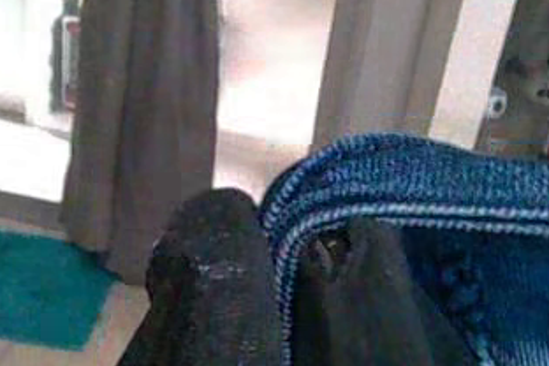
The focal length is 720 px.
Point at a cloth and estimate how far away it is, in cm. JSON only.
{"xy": [145, 127], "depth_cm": 124.9}
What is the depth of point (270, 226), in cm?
8.2
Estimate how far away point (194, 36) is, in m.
1.162
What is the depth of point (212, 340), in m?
0.063
